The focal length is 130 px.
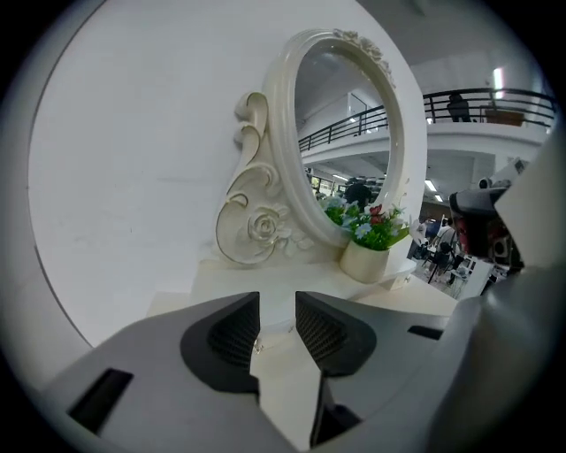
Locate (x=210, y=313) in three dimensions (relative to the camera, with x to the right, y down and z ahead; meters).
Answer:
(-0.044, 0.054, 0.068)

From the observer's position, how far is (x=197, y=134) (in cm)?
17.0

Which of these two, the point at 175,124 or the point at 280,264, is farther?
the point at 280,264

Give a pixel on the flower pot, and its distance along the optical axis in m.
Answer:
(367, 257), 0.266 m

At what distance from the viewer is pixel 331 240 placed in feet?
1.00

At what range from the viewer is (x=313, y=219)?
0.27m

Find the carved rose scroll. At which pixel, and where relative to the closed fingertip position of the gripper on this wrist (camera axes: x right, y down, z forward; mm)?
(256, 226), offset (-53, -53, 126)

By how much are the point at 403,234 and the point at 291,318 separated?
302 mm

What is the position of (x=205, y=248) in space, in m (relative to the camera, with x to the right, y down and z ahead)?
(-0.139, 0.039, 0.221)

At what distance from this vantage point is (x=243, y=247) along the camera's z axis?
0.24 m

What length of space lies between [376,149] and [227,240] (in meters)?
4.05

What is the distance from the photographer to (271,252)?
265 mm

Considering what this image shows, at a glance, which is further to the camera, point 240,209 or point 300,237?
point 300,237

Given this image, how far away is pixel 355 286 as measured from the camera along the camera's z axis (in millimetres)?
254

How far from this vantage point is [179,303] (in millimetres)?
223

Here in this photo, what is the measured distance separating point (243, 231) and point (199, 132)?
18.6cm

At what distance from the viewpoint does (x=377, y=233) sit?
0.832 feet

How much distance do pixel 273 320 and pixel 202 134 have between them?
1.026 feet

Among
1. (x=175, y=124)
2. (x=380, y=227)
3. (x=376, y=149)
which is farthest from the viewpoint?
(x=376, y=149)
